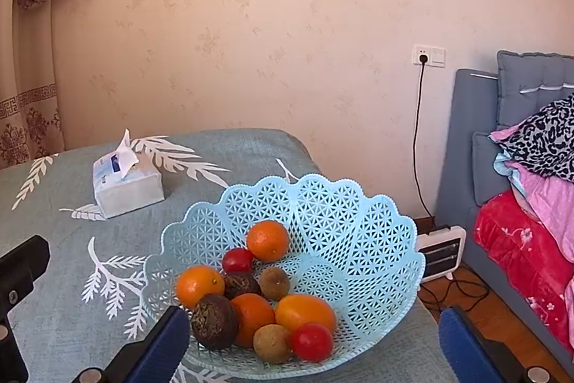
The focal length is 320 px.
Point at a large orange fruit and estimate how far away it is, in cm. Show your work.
Position in the image: (295, 311)
Endpoints: (275, 311), (334, 314)
Size in pixels = √((334 − 275)² + (314 − 311)²) = 59 px
Real size ≈ 4.1 cm
Depth = focal length × real size ÷ size in pixels = 320 × 4.1 ÷ 59 = 22.2 cm
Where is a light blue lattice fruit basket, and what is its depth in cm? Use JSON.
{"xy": [351, 254], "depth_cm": 29.2}
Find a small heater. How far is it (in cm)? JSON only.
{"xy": [441, 247], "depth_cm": 127.7}
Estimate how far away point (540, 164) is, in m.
1.024
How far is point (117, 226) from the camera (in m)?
0.347
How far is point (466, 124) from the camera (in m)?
1.318
